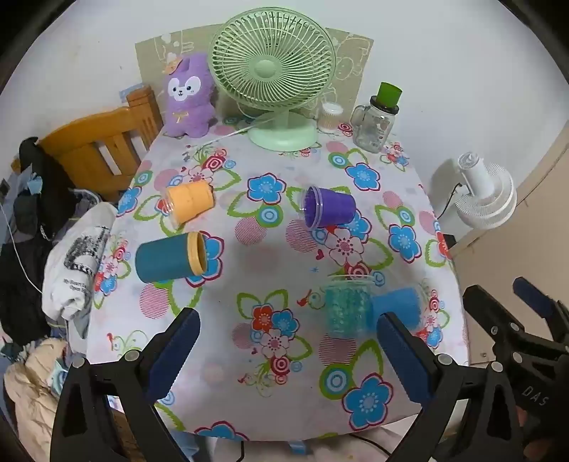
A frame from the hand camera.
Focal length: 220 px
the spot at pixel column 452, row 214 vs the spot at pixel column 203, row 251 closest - The spot at pixel column 203, row 251.
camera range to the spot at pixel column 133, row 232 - 34.6 centimeters.
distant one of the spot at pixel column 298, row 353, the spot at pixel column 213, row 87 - The spot at pixel column 213, row 87.
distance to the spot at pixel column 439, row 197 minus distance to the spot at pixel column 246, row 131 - 36.2 centimeters.
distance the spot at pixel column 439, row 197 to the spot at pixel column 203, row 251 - 106.3 centimeters.
